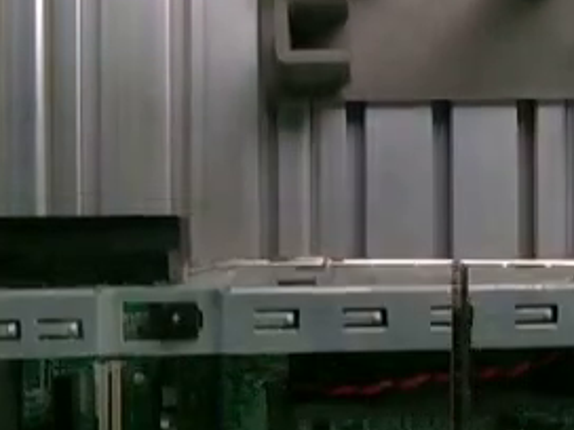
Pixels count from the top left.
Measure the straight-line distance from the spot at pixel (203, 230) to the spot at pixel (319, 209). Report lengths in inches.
Approx. 2.1 in.
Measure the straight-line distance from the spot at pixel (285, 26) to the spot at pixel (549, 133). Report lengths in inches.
Approx. 5.2 in.
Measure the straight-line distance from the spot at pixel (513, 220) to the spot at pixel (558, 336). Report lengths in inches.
Approx. 6.9 in.
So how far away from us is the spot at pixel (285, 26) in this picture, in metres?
Approx. 0.346 m.
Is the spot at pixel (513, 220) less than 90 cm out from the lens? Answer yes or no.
Yes.
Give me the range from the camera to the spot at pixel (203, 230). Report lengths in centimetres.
Approx. 38.7 cm.
